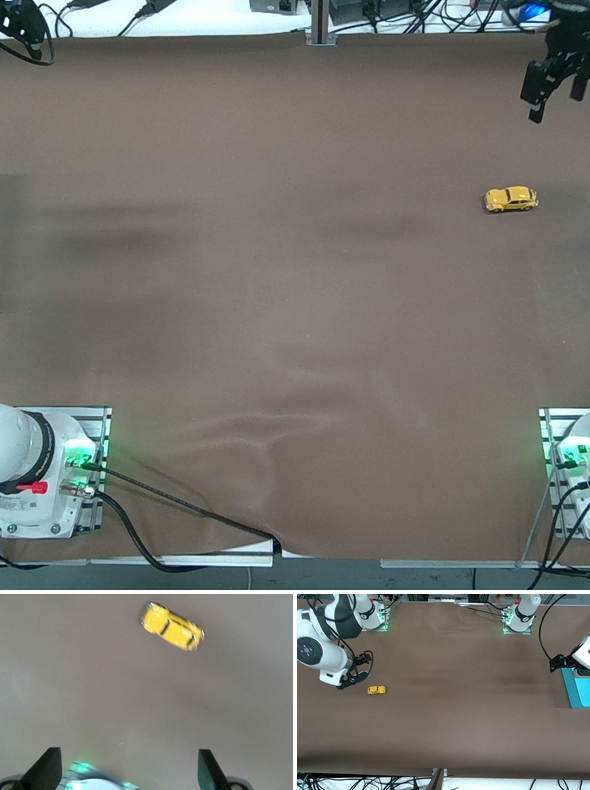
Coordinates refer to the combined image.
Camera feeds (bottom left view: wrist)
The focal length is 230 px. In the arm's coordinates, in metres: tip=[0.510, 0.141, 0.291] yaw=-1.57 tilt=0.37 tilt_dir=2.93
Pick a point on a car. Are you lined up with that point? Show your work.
Car: at (171, 626)
Where the gripper would land: (151, 631)
Offset right in the picture ~ 0.033 m
Offset up in the picture ~ 0.014 m
Picture right, in the arm's axes = (cos(yaw), sin(yaw)) = (cos(-1.57), sin(-1.57)) = (0.001, -1.000)
Picture up, in the arm's axes = (-sin(yaw), cos(yaw)) = (1.000, 0.001)
Move = offset right * picture right + offset up * picture up = 0.033 * (0.001, -1.000) + 0.014 * (1.000, 0.001) = (0.014, -0.033) m
New position = tip + move = (0.510, 0.141) + (0.014, -0.033) = (0.524, 0.108) m
Distance to move = sqrt(0.014**2 + (-0.033)**2) = 0.036 m
Lined up (within 0.02 m)? 0.036 >= 0.02, so no
